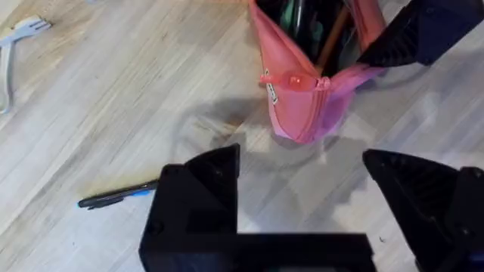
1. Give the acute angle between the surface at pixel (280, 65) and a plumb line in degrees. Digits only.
47
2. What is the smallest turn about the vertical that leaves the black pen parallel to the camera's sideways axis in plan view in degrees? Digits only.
15
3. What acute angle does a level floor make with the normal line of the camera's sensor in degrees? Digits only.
87
